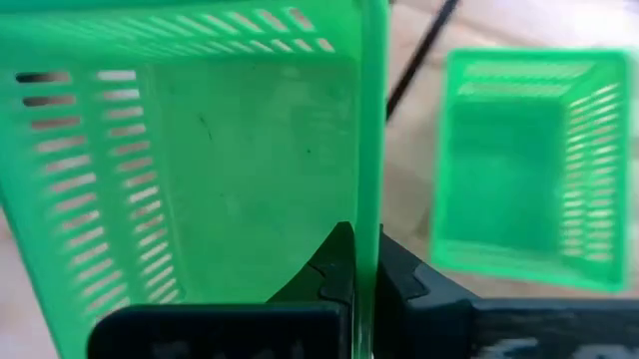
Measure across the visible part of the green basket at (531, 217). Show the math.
Real size ≈ 15.1 cm
Opposite edges: (527, 279), (537, 51)
Apparent size = √((537 - 527)² + (279 - 51)²) = 228 px
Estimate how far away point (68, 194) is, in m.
0.129
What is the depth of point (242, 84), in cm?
14.7
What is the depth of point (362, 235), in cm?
7.1
